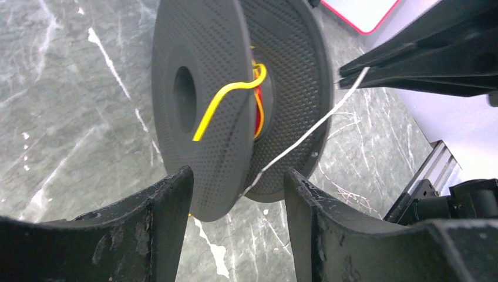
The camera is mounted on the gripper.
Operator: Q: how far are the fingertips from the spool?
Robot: about 88 mm
